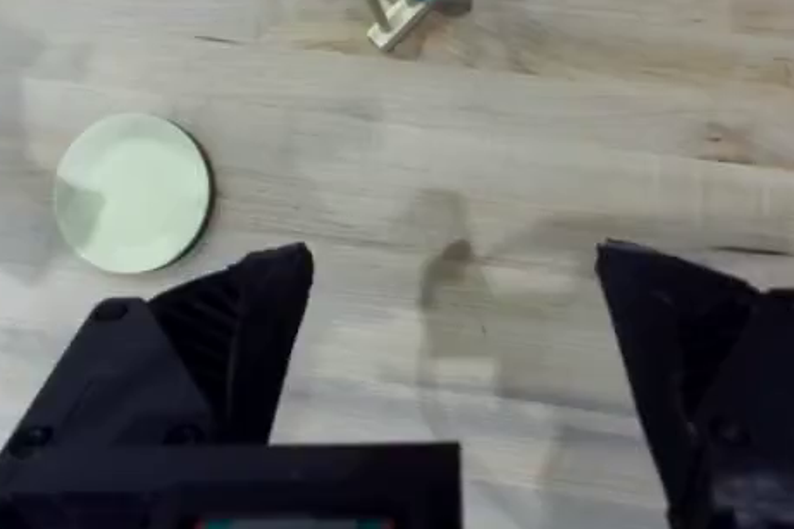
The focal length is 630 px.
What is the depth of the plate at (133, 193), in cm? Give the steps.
Real span: about 12.3 cm
Edge pixels: (52, 192), (214, 192)
Span in pixels = 214 - 52 = 162 px
Distance = focal length * real span / span in pixels = 630 * 12.3 / 162 = 47.8 cm
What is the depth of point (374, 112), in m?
0.449
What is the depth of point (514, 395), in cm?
42.9
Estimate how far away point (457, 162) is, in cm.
44.3
